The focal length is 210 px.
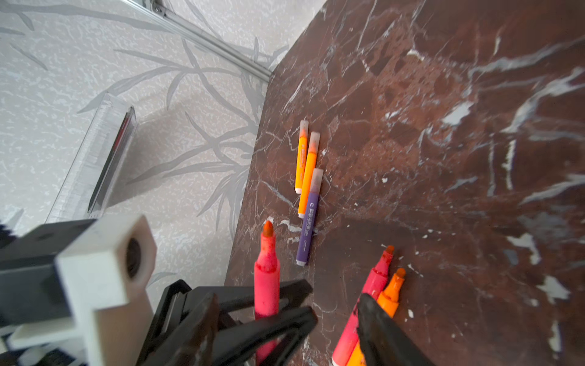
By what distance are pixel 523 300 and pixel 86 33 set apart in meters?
0.890

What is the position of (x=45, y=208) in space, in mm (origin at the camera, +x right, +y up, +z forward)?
(-557, -50, 479)

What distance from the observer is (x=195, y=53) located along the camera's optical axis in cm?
66.5

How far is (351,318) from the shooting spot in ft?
0.648

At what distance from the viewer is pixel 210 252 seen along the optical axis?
25.25 inches

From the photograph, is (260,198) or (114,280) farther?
(260,198)

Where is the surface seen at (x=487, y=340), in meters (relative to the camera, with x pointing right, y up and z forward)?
(0.125, -0.089, 0.126)

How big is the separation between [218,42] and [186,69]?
0.133m

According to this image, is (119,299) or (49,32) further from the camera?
(49,32)

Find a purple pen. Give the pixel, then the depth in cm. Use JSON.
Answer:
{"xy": [310, 215], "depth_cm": 29.7}

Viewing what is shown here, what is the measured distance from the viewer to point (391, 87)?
0.240 m

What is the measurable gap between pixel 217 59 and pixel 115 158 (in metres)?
0.433

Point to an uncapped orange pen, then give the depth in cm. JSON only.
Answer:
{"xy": [391, 294], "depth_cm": 17.2}

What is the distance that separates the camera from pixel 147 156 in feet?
1.911

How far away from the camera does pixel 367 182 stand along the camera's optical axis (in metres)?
0.236

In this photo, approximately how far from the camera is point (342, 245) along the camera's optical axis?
0.244 meters

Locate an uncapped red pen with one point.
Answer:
(373, 291)

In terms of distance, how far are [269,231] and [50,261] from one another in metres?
0.085

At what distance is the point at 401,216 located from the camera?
0.192 m

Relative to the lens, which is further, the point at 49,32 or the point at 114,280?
the point at 49,32
